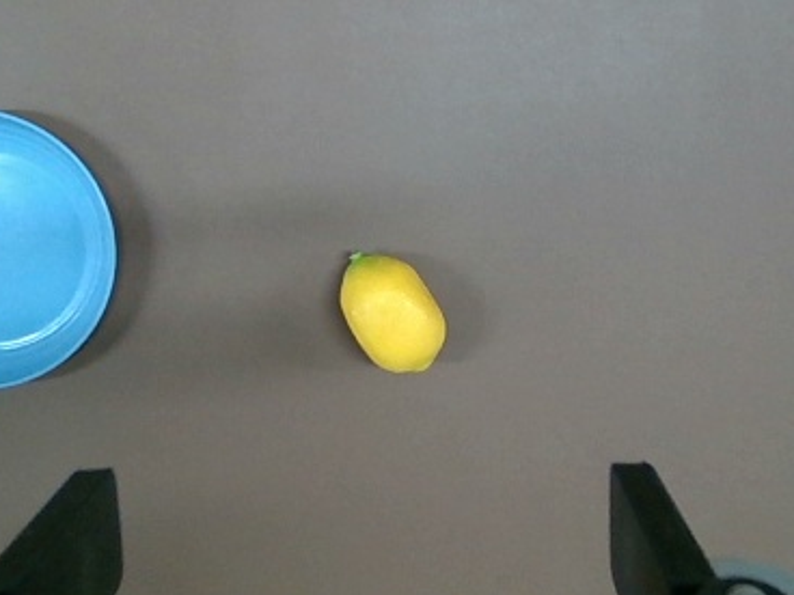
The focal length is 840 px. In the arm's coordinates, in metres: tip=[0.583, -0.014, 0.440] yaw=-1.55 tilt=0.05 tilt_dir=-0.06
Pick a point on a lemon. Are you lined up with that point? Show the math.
Lemon: pixel (395, 320)
Spot straight below the gripper: (399, 215)
Offset right in the image ≈ -0.002 m
Offset up in the image ≈ -0.063 m
Image right, in the arm's axes = (cos(yaw), sin(yaw)) = (cos(-1.55), sin(-1.55)) = (0.021, -1.000)
Image up, in the arm's axes = (-sin(yaw), cos(yaw)) = (1.000, 0.021)
Move = offset right * image right + offset up * image up = -0.002 * (0.021, -1.000) + (-0.063) * (1.000, 0.021) = (-0.063, 0.001) m
New position = tip + move = (0.583, -0.014) + (-0.063, 0.001) = (0.520, -0.013) m
Distance to move = sqrt((-0.063)^2 + 0.001^2) = 0.063 m
Lined up (within 0.02 m)? 0.063 >= 0.02, so no
